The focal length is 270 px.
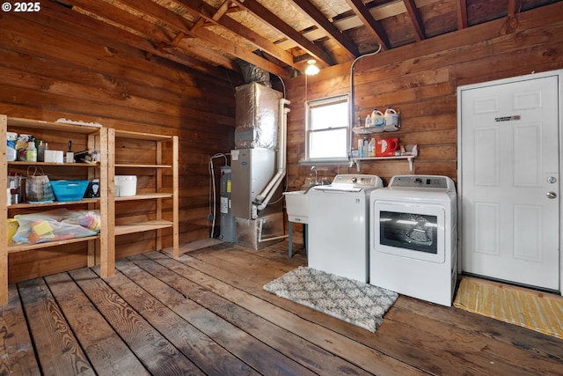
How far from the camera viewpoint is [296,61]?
3.77 meters

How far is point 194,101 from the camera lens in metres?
3.97

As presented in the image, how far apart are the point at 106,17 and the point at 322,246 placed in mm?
3085

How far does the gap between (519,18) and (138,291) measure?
168 inches

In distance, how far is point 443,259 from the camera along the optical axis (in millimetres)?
2172

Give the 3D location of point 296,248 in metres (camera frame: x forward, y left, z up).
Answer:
(3.73, -0.21, -0.84)

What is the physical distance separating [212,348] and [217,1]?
296cm

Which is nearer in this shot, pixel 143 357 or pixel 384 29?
pixel 143 357

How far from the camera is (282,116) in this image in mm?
4012

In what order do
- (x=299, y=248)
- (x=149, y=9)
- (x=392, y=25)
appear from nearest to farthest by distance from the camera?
(x=149, y=9), (x=392, y=25), (x=299, y=248)

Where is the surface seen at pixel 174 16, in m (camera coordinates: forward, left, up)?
(2.68, 1.07, 1.71)

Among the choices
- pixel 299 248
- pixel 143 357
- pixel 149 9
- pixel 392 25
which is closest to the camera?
pixel 143 357

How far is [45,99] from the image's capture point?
2.68 metres

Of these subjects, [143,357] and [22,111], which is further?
[22,111]

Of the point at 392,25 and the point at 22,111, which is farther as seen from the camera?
the point at 392,25

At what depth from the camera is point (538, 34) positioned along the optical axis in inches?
94.4

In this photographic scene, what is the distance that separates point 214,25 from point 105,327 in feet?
9.75

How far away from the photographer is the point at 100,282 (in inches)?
103

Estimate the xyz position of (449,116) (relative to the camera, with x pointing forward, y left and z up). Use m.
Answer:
(2.80, -1.76, 0.74)

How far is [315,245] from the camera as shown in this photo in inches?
116

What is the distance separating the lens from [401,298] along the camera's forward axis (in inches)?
92.0

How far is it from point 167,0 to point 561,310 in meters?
4.30

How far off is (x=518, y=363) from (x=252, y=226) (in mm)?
2868
